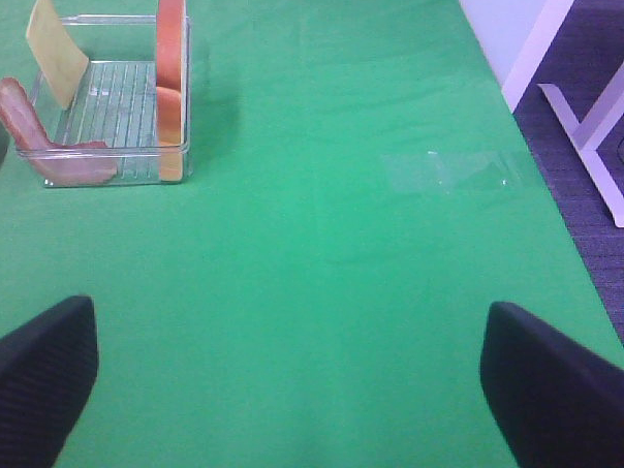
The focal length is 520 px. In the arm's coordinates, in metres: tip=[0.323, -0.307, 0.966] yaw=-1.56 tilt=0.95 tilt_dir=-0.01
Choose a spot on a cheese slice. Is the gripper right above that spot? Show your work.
Cheese slice: at (54, 48)
Going straight down, the gripper lands at: (276, 467)
Error right in the picture ≈ -0.202 m
Error up in the picture ≈ 0.337 m
Picture right, in the arm's axes = (cos(yaw), sin(yaw)) = (cos(-1.56), sin(-1.56)) = (0.011, -1.000)
Picture up, in the arm's axes = (-sin(yaw), cos(yaw)) = (1.000, 0.011)
Move = error right * picture right + error up * picture up = -0.202 * (0.011, -1.000) + 0.337 * (1.000, 0.011) = (0.335, 0.206) m
New position = tip + move = (0.323, -0.307) + (0.335, 0.206) = (0.658, -0.101) m
Distance to move = sqrt(0.335^2 + 0.206^2) = 0.393 m
Lined up (within 0.02 m)? 0.393 >= 0.02, so no
